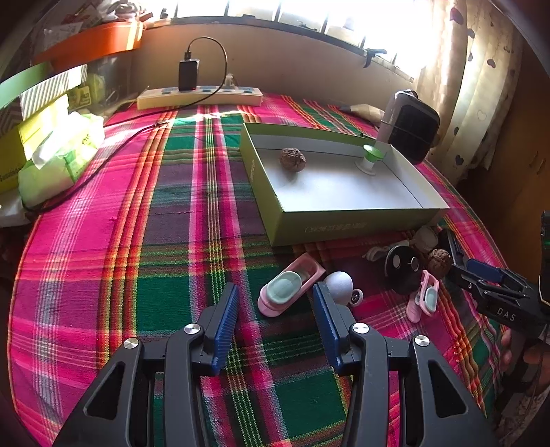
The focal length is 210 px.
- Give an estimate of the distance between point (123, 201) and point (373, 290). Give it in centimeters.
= 22.6
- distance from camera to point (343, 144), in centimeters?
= 26.7
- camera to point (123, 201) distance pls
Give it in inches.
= 6.1
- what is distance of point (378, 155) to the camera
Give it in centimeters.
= 24.8
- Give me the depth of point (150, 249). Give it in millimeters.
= 134
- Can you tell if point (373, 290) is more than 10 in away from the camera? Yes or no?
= no
